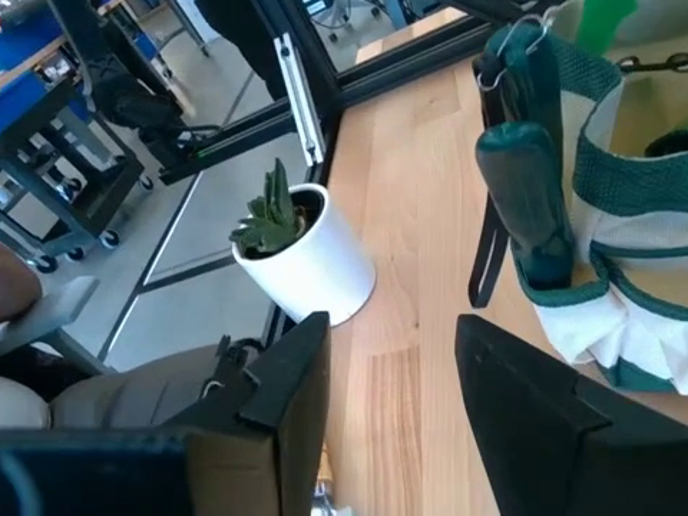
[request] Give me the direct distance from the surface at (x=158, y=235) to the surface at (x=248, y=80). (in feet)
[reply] 5.9 ft
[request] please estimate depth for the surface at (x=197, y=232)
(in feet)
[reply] 8.2 ft
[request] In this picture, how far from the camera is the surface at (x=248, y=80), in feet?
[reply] 12.6 ft
